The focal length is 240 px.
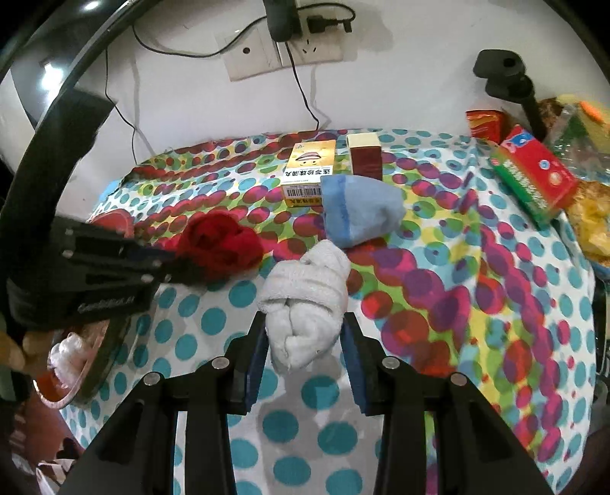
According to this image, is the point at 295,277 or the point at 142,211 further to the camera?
the point at 142,211

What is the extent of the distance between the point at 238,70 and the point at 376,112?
21.6 cm

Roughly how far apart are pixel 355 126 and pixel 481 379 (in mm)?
355

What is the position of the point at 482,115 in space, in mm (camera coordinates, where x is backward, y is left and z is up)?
(-228, -270, 217)

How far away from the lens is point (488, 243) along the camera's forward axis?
16.5cm

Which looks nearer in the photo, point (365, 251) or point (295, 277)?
point (295, 277)

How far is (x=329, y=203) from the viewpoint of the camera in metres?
0.185

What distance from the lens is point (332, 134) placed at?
1.026 feet

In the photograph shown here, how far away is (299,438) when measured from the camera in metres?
0.117

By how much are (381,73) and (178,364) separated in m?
0.412

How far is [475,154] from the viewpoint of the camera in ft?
0.714

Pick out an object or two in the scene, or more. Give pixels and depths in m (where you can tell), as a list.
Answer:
- yellow box [309,171]: 0.219 m
- red sock [221,244]: 0.164 m
- blue sock [360,211]: 0.172 m
- white sock [305,301]: 0.107 m
- wall socket [282,50]

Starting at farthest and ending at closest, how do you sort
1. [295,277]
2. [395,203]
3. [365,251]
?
[365,251] > [395,203] > [295,277]

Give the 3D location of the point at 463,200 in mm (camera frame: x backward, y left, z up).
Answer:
(-191, -159, 58)

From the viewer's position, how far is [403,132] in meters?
0.292

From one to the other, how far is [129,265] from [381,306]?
166 millimetres

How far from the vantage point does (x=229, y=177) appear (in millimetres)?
303

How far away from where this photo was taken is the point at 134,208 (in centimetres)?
33.6
